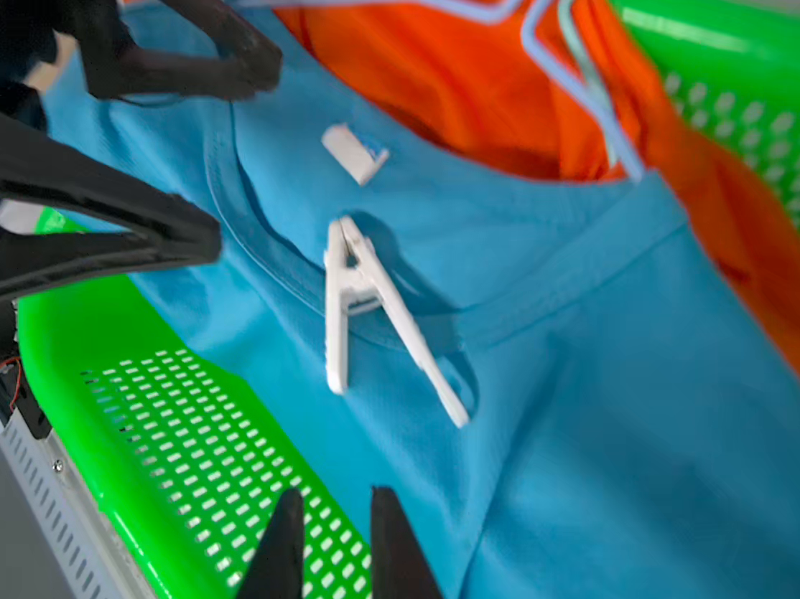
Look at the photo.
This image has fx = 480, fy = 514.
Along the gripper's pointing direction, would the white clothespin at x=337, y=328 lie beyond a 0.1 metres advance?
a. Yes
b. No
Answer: b
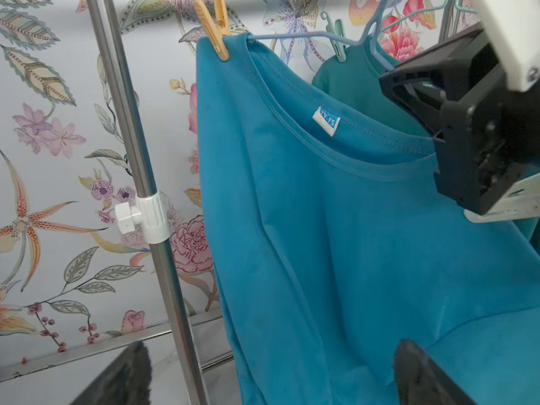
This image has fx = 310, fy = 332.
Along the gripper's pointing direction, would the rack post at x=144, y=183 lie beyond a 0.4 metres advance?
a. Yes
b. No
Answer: b
